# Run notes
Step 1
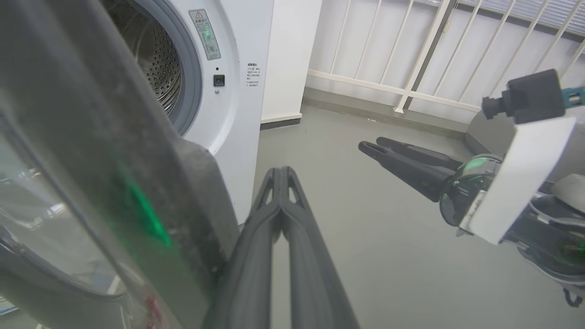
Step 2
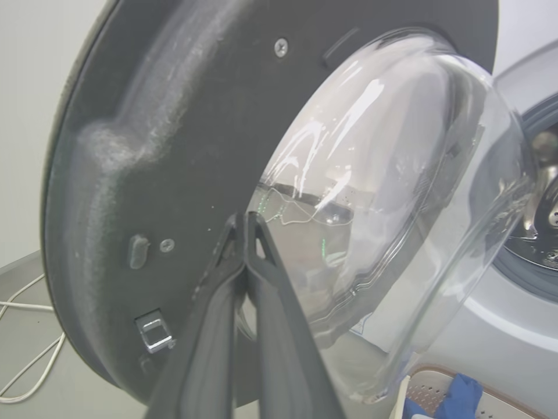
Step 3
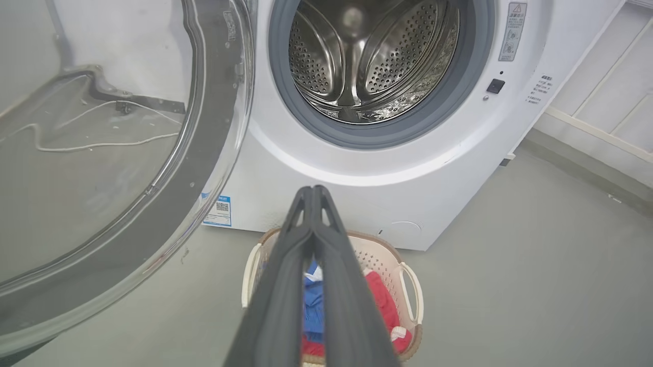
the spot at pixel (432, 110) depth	17.7in.
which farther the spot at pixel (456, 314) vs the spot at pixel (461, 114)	The spot at pixel (456, 314).
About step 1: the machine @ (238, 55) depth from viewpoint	16.4in.
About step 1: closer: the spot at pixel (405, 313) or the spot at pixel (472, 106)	The spot at pixel (405, 313).
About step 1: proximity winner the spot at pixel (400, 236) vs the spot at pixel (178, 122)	The spot at pixel (178, 122).
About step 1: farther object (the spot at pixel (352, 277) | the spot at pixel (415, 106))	The spot at pixel (415, 106).
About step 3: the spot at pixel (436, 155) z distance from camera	19.7in.
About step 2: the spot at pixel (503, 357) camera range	20.6in.
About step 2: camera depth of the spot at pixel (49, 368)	22.0in.
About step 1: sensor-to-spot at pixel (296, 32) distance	44.3in.
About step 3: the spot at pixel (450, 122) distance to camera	18.0in.
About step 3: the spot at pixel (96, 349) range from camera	16.3in.
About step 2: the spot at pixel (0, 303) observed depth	26.0in.
